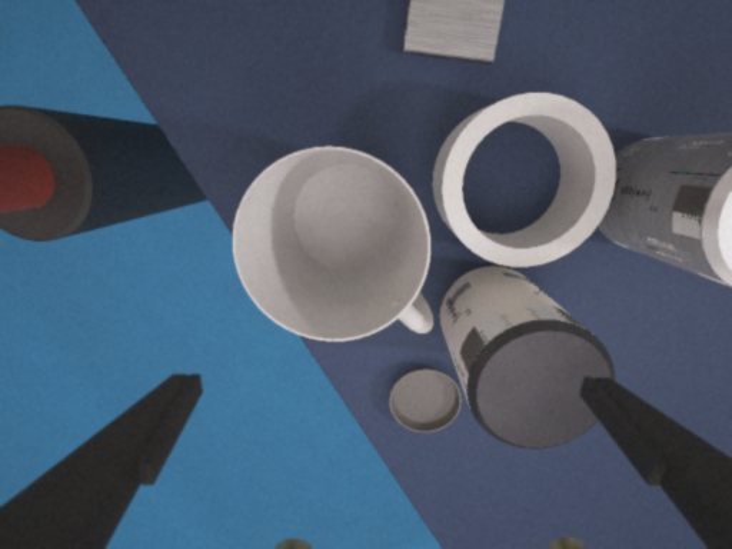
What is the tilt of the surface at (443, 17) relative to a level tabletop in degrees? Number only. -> 0
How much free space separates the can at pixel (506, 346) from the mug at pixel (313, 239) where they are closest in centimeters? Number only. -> 1.6
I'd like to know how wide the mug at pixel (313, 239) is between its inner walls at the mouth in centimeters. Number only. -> 9.3
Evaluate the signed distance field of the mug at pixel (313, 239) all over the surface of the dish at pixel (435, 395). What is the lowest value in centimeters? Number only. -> 6.6
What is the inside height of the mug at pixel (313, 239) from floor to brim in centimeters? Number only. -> 10.0
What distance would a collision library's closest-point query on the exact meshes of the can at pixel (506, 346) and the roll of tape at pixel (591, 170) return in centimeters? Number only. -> 1.1
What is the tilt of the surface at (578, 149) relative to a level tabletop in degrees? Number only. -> 90
